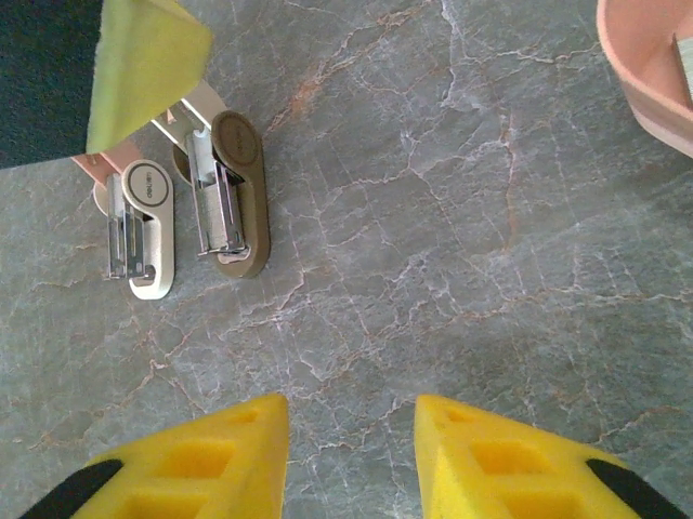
Is the stapler at <141, 227> right of the gripper or left of it?
Answer: left
tcp to the stapler at <141, 227> along the approach axis, how far
I need it in millimetres.
Answer: 120 millimetres.
